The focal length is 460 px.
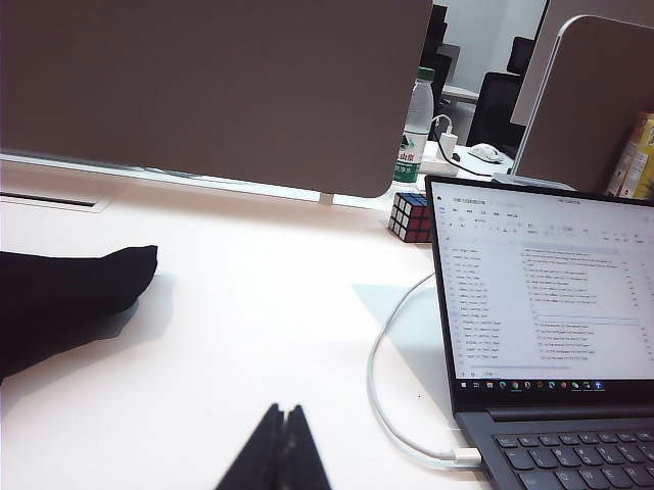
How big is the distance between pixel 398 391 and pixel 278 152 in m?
0.44

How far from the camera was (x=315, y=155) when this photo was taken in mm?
720

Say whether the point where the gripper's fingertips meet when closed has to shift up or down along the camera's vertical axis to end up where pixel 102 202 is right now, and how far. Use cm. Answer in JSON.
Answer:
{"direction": "up", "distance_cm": 9.1}

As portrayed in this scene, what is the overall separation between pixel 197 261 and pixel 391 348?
0.24 metres

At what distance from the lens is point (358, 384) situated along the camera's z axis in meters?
0.38

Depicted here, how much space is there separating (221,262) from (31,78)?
1.295ft

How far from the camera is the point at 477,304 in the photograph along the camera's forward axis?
39.2 centimetres

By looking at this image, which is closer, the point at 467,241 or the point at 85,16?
the point at 467,241

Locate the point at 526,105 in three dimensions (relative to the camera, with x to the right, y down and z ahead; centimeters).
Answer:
(37.3, -26.6, 89.8)

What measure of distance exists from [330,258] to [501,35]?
394.4 centimetres

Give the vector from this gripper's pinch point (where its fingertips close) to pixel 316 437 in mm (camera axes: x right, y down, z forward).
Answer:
(-3, 98, 229)

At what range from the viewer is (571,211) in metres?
0.44

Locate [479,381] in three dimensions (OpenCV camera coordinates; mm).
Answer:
(116, 109, 368)

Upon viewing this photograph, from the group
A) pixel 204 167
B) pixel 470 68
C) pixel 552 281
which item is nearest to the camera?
pixel 552 281

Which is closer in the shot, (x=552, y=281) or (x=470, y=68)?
(x=552, y=281)

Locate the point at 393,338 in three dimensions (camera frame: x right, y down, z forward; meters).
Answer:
(0.059, 0.092, 0.449)

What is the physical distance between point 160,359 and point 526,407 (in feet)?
0.95

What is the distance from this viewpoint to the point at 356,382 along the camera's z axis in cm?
38.2

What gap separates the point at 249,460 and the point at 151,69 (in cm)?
66.7

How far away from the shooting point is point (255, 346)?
0.40m

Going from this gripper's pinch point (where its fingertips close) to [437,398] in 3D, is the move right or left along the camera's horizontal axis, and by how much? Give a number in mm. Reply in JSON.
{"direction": "right", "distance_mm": 95}

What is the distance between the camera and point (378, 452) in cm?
32.1

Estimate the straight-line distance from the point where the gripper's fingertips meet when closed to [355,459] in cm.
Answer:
24.3

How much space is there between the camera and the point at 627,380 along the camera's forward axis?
1.288ft

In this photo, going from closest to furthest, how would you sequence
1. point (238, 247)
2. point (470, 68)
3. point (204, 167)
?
point (238, 247), point (204, 167), point (470, 68)

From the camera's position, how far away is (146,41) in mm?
622

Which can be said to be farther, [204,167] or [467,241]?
[204,167]
